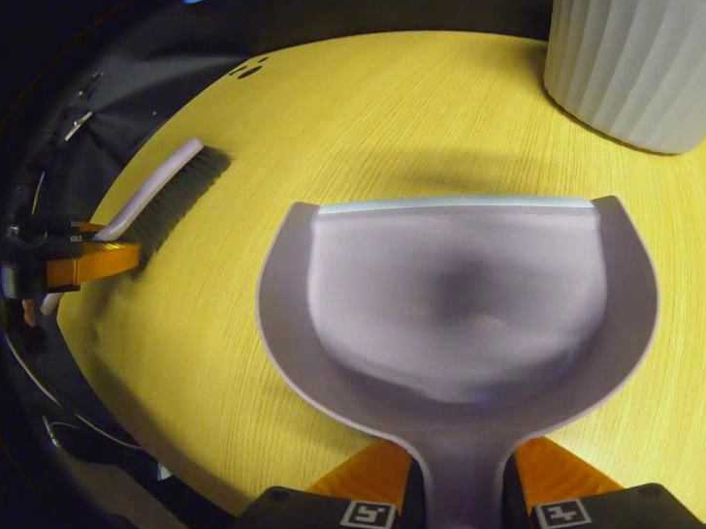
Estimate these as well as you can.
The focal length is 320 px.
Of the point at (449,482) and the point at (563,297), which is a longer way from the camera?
point at (563,297)
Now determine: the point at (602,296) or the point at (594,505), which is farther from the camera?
point at (602,296)
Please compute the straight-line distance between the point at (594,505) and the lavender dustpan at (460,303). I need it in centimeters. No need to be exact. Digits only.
12
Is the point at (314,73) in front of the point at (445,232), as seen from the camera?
no
